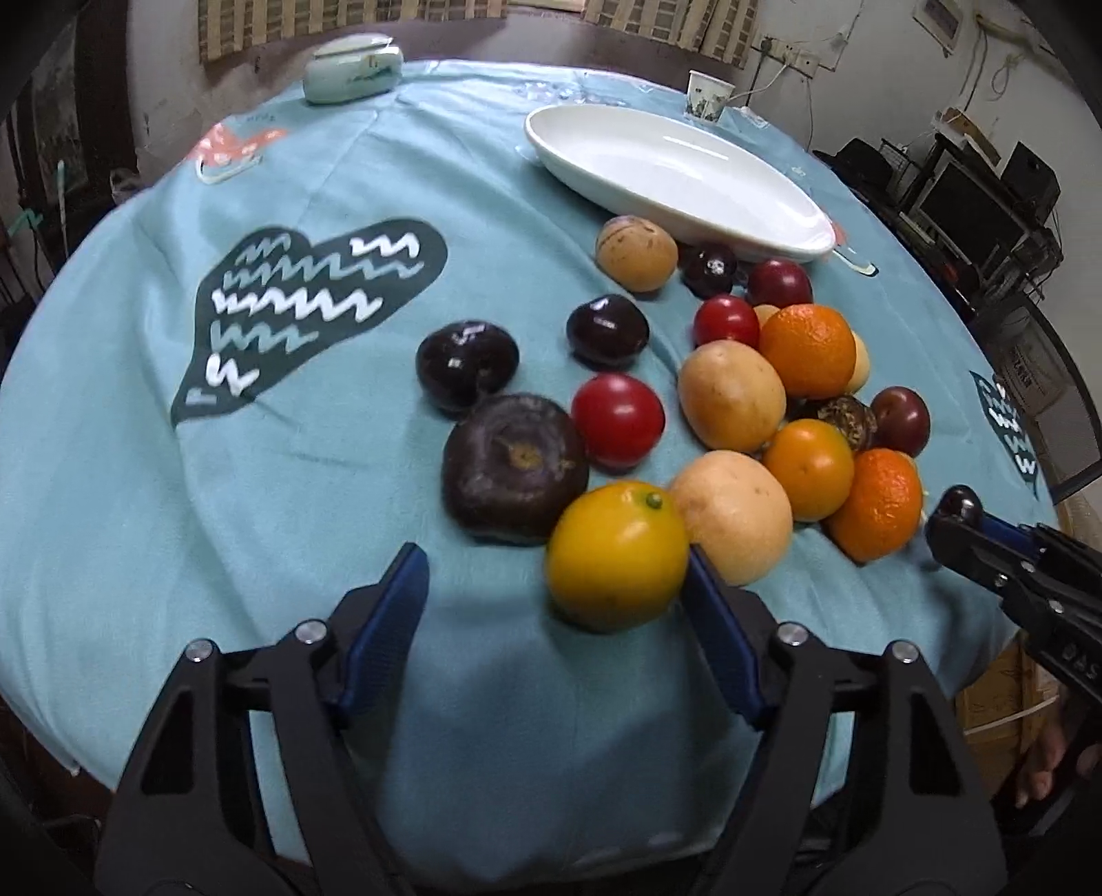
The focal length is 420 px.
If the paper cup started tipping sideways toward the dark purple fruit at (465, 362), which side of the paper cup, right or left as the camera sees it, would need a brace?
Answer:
left
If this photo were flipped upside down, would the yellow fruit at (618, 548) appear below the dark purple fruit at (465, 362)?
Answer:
no
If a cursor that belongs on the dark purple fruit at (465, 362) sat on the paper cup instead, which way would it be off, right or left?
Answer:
right
